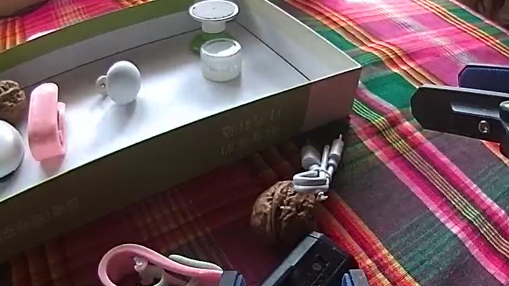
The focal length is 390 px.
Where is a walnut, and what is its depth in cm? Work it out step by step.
Pixel: (283, 216)
Opposite edges: (257, 199), (314, 228)
Apparent size = sqrt((314 - 257)**2 + (228 - 199)**2) = 64 px
Real size ~ 2.6 cm
Depth = focal length * real size / apparent size = 390 * 2.6 / 64 = 15.8 cm
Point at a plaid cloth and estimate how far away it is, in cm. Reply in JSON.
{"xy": [403, 210], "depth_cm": 19.1}
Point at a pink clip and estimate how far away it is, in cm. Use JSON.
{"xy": [176, 271], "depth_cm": 14.0}
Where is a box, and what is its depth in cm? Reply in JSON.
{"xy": [187, 124], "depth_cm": 16.3}
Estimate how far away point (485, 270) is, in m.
0.170
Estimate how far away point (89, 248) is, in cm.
15.8
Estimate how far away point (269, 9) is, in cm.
26.1
